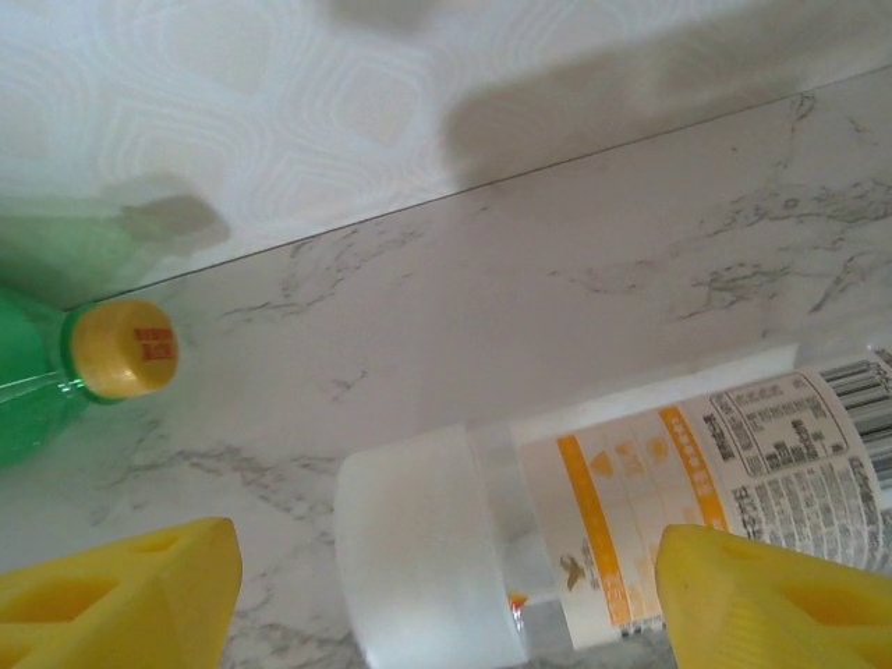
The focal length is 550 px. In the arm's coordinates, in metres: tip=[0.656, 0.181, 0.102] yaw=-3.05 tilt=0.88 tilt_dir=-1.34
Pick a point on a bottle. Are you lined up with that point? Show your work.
Bottle: at (496, 542)
Where the gripper would land if it went straight down: (467, 558)
Offset right in the picture: about 0.006 m
Offset up in the picture: about 0.002 m
Picture right, in the arm's axes = (cos(yaw), sin(yaw)) = (cos(-3.05), sin(-3.05)) = (-0.996, -0.091)
Picture up, in the arm's axes = (-sin(yaw), cos(yaw)) = (0.091, -0.996)
Move = offset right * picture right + offset up * picture up = 0.006 * (-0.996, -0.091) + 0.002 * (0.091, -0.996) = (-0.006, -0.003) m
New position = tip + move = (0.656, 0.181) + (-0.006, -0.003) = (0.650, 0.178) m
Distance to move = sqrt((-0.006)^2 + (-0.003)^2) = 0.007 m
Lined up (within 0.02 m)? 0.007 < 0.02, so yes
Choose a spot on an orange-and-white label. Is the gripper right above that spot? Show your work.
Orange-and-white label: at (763, 460)
Where the gripper would land if it went straight down: (467, 558)
Offset right in the picture: about 0.059 m
Offset up in the picture: about 0.017 m
Picture right, in the arm's axes = (cos(yaw), sin(yaw)) = (cos(-3.05), sin(-3.05)) = (-0.996, -0.091)
Picture up, in the arm's axes = (-sin(yaw), cos(yaw)) = (0.091, -0.996)
Move = offset right * picture right + offset up * picture up = 0.059 * (-0.996, -0.091) + 0.017 * (0.091, -0.996) = (-0.057, -0.022) m
New position = tip + move = (0.656, 0.181) + (-0.057, -0.022) = (0.599, 0.159) m
Distance to move = sqrt((-0.057)^2 + (-0.022)^2) = 0.061 m
Lined up (within 0.02 m)? 0.061 >= 0.02, so no
